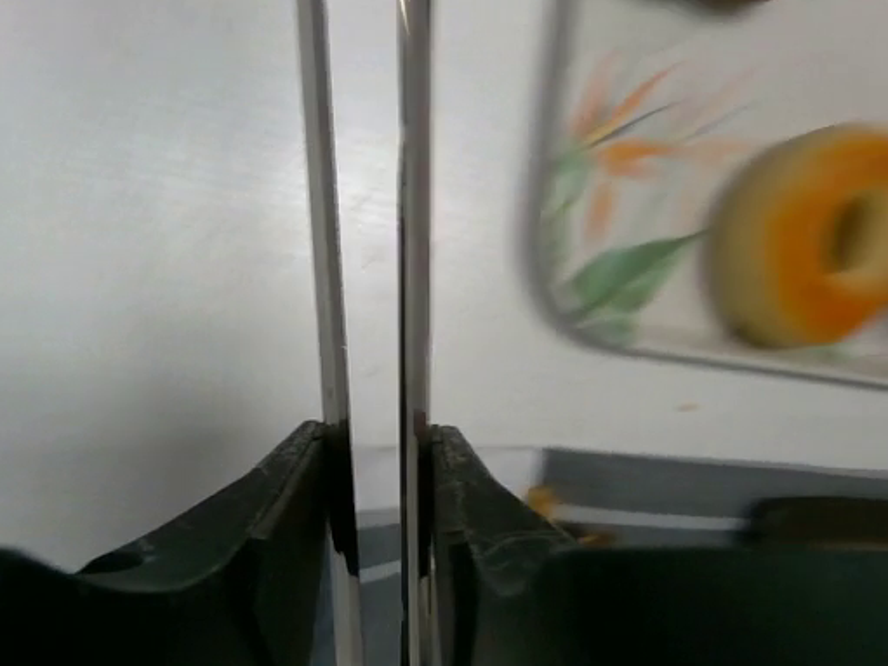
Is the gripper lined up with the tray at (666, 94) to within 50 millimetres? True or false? False.
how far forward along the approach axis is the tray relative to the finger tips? 182 millimetres.
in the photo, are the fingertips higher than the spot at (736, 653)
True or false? True.
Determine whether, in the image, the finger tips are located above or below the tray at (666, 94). Below.
